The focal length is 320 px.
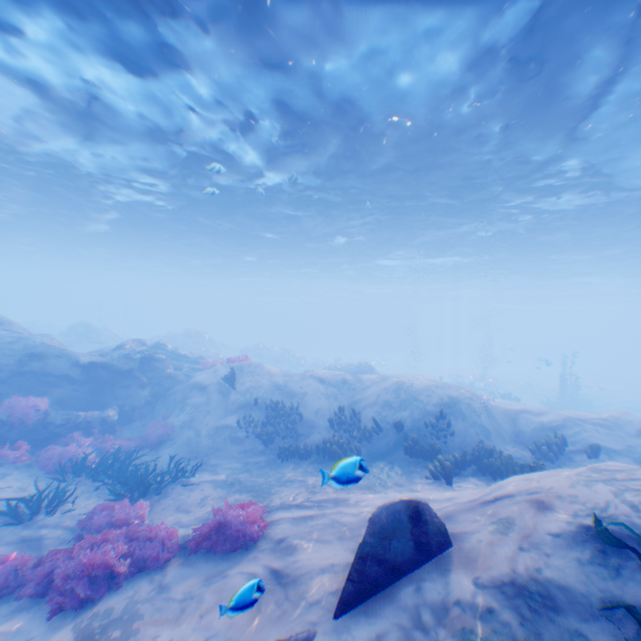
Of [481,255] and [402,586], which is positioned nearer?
[402,586]

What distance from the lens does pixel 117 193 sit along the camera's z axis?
1939 centimetres

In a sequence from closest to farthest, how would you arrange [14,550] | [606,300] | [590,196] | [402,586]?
[402,586] < [14,550] < [590,196] < [606,300]

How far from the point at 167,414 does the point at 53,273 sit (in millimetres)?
62287

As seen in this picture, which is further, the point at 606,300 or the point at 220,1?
the point at 606,300

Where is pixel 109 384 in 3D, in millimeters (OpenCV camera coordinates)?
(-9564, 2885, 14539)

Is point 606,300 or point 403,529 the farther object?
point 606,300

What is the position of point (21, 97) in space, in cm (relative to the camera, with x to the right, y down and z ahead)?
(-1043, -777, 1118)

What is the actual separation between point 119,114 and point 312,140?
23.7 feet

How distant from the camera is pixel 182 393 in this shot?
15422mm

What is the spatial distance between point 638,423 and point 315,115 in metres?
15.7

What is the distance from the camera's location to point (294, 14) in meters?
7.72

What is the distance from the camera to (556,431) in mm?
11352

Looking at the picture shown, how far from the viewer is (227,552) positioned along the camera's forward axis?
20.4 feet

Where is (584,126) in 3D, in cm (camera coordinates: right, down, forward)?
(927, -681, 1126)

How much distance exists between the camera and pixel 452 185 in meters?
16.2

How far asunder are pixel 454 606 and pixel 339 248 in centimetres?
2821

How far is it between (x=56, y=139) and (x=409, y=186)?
1617 cm

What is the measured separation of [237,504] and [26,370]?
12.1 m

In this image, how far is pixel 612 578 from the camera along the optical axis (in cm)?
360

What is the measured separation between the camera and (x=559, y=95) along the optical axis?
9.88 m

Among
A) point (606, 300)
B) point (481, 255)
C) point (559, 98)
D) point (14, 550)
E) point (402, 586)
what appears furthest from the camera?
point (606, 300)

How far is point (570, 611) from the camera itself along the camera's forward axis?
3404mm
